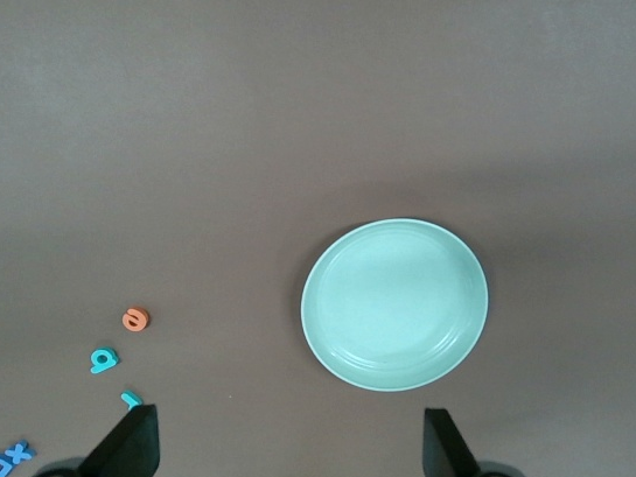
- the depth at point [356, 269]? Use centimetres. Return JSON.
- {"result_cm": 48.2}
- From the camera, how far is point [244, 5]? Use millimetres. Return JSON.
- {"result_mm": 416}
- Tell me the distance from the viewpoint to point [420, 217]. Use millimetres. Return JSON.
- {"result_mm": 473}
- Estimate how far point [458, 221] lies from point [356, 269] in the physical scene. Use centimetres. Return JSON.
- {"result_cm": 11.9}
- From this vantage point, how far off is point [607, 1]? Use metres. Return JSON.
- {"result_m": 0.421}
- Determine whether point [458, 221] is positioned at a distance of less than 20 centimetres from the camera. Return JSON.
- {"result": false}
